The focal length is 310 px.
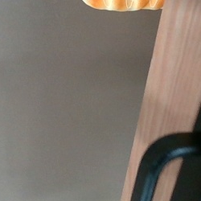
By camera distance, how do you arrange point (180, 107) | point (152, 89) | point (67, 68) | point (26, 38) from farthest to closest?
point (67, 68) > point (26, 38) > point (152, 89) > point (180, 107)

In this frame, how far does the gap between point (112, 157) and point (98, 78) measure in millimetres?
143

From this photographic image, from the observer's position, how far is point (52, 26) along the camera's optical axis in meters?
0.38

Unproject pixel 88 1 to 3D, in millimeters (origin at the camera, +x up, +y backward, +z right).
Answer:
(109, -344, -12)

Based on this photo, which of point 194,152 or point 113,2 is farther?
point 113,2

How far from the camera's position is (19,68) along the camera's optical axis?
394mm

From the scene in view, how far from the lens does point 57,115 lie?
1.436 ft

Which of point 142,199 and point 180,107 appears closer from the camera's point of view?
point 142,199

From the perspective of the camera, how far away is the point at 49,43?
15.24 inches

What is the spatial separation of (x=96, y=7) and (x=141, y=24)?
0.07 metres

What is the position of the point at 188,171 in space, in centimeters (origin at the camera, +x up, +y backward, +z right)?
(-4.2, -18.1, 5.2)

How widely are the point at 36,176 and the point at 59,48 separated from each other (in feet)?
0.68

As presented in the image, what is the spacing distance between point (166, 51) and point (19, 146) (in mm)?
293

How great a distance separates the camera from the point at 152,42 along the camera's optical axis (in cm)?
41.4

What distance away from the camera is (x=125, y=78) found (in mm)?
431

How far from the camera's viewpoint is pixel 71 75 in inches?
16.26

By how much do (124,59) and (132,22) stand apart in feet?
0.16

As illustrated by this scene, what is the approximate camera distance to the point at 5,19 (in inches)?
14.30

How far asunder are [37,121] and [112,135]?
11.5cm

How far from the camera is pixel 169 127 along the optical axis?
0.22 metres

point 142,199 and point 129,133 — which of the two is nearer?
point 142,199

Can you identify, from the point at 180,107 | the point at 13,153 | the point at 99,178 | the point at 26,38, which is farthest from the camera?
the point at 99,178

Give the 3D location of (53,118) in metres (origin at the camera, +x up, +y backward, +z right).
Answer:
(-0.025, -0.438, -0.065)
